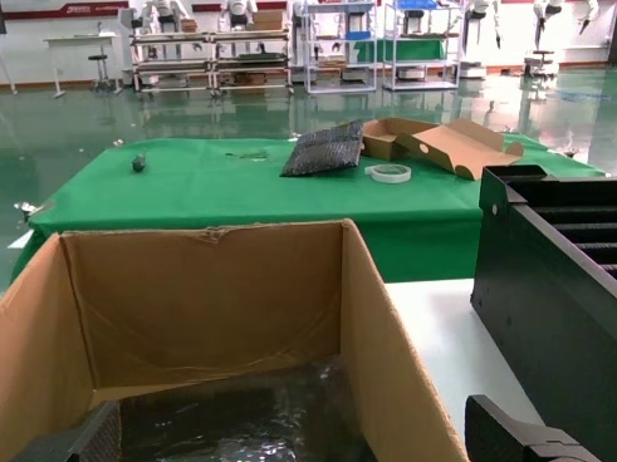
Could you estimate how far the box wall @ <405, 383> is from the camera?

roughly 0.26 m

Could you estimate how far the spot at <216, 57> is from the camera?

roughly 6.29 m

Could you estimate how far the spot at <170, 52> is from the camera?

roughly 6.29 m

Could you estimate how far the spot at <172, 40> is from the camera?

roughly 6.08 m

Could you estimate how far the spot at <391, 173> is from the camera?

roughly 1.11 m

